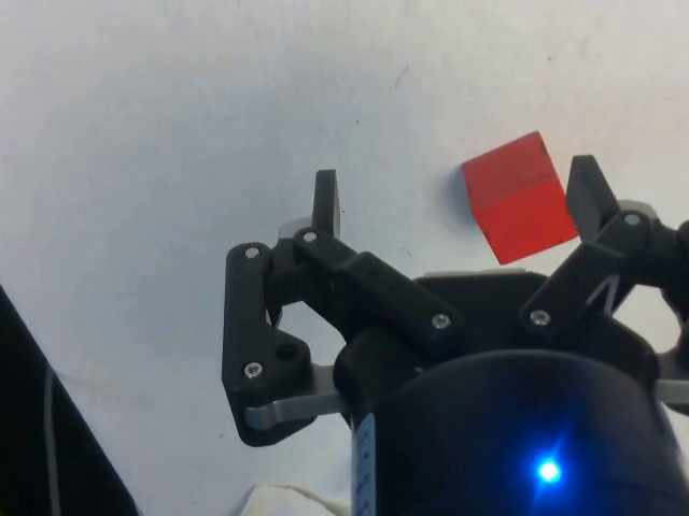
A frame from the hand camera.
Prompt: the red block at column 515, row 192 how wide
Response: Something like 48 millimeters.

